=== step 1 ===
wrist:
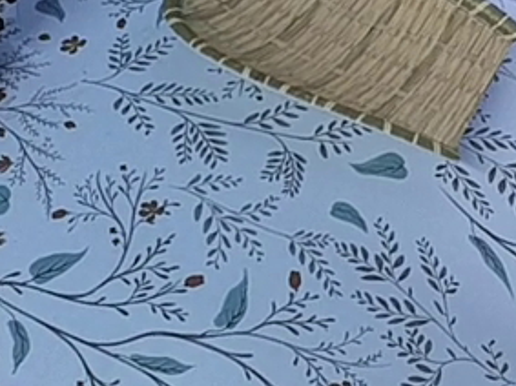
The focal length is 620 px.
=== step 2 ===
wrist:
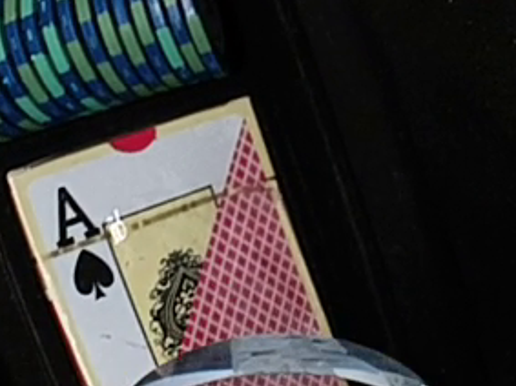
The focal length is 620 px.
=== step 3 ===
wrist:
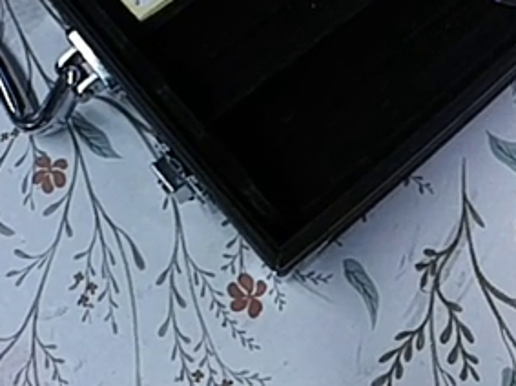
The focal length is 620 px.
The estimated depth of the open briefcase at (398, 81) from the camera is 21.6 centimetres.
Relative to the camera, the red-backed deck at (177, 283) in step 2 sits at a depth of 14.9 centimetres.
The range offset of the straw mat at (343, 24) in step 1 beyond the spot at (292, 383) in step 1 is 11.7 centimetres.
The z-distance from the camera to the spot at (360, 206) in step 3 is 18.5 centimetres.
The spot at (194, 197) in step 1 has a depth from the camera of 33.6 centimetres.
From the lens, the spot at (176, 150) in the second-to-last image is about 15.2 centimetres away.
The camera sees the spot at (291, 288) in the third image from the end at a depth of 30.9 centimetres.
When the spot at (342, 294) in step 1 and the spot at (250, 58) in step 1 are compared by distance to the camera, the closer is the spot at (342, 294) in step 1.
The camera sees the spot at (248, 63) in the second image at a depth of 16.0 centimetres.
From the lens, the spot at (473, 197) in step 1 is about 34.0 centimetres away.
